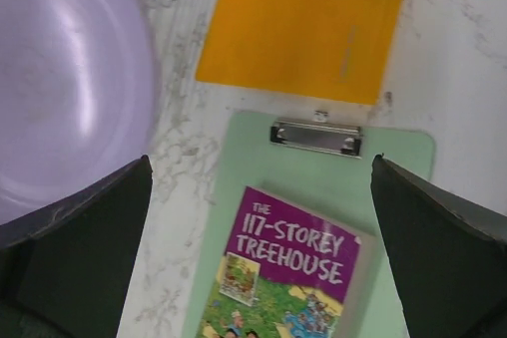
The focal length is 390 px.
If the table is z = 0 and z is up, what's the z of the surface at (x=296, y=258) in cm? Its height is 2.7 cm.
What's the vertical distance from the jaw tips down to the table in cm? The tips are 21.4 cm up.
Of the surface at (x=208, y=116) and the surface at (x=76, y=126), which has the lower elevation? It's the surface at (x=208, y=116).
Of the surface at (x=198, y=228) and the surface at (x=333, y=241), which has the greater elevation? It's the surface at (x=333, y=241).
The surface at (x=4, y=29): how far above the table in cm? It's 25.0 cm up.
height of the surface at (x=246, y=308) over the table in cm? It's 2.6 cm up.
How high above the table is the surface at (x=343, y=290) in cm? Its height is 3.2 cm.
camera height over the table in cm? It's 33.8 cm up.
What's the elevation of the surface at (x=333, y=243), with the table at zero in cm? It's 2.9 cm up.
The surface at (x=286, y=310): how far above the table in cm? Its height is 2.7 cm.
